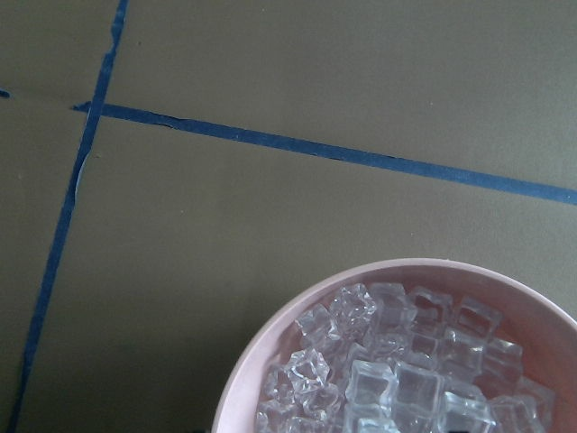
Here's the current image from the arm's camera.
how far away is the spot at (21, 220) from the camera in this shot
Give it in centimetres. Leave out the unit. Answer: 32.3
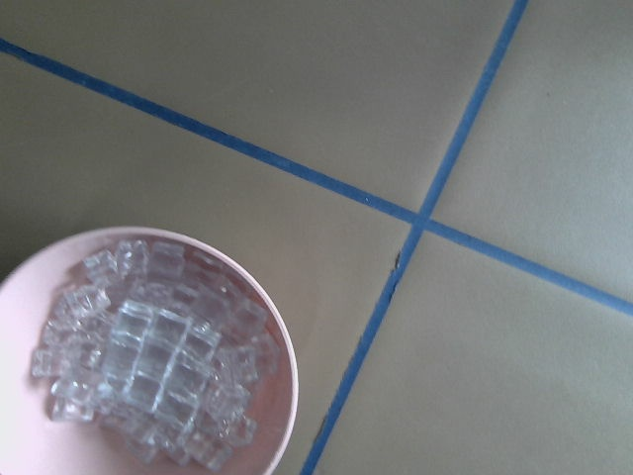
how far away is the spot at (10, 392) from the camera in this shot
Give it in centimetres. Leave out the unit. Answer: 30.9
